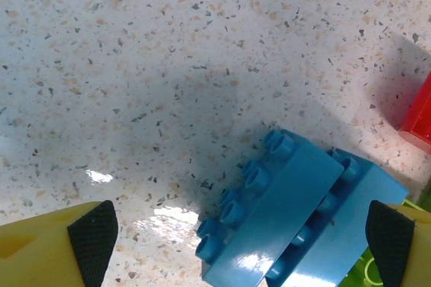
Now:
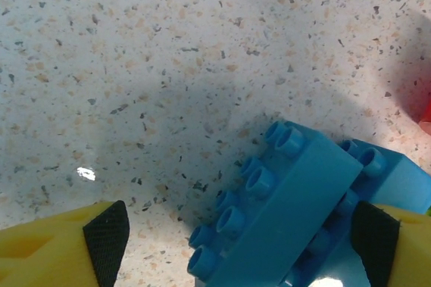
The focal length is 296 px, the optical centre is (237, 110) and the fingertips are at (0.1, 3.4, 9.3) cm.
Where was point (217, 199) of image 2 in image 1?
[222, 196]
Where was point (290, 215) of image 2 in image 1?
[282, 208]
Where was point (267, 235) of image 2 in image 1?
[262, 225]
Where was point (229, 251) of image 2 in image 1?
[231, 239]
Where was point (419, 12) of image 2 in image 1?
[400, 34]
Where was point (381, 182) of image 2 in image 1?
[354, 186]
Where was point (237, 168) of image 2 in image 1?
[239, 169]
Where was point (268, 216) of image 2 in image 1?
[263, 208]
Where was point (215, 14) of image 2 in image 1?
[221, 37]
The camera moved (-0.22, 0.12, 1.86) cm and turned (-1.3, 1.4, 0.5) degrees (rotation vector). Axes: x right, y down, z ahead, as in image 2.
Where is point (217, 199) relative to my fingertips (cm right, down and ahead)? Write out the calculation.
Match in image 1: (222, 196)
Lens distortion: small
With the camera's turn undone = (222, 196) rotated by (1.3, -1.4, -0.5) degrees = (216, 189)
Disparity in y = 189 - 199 = -10 px
Pixels from centre = 189 - 110 = 79 px
Depth = (focal length * move down - pixels from centre * move ahead) / disparity = (296 * 0.12 - 79 * 1.86) / (-10) = (35.52 - 146.94) / (-10) = -111.42 / (-10) = 11.1 cm
Right of the camera = (x - centre x) * depth / focal length = (217 - 237) * 11.1 / 296 = -0.8 cm
Down from the camera = (y - centre y) * depth / focal length = (199 - 110) * 11.1 / 296 = 3.3 cm
Offset = (right, down, depth) - fingertips = (-0.8, 3.3, 11.1) - (0.1, 3.4, 9.3) = (-0.9, -0.1, 1.8) cm
Between the fingers? no
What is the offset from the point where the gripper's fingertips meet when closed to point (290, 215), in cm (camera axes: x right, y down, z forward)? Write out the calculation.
Match in image 1: (282, 208)
Lens distortion: small
With the camera's turn undone = (282, 208) rotated by (1.3, -1.4, -0.5) degrees = (275, 200)
Disparity in x = 275 - 290 = -15 px
Pixels from centre = 275 - 237 = 38 px
Depth = (focal length * move right - pixels from centre * move ahead) / disparity = (296 * (-0.22) - 38 * 1.86) / (-15) = (-65.12 - 70.68) / (-15) = -135.8 / (-15) = 9.1 cm
Right of the camera = (x - centre x) * depth / focal length = (290 - 237) * 9.1 / 296 = 1.6 cm
Down from the camera = (y - centre y) * depth / focal length = (215 - 110) * 9.1 / 296 = 3.2 cm
Offset = (right, down, depth) - fingertips = (1.6, 3.2, 9.1) - (0.1, 3.4, 9.3) = (1.5, -0.2, -0.2) cm
Between the fingers? yes
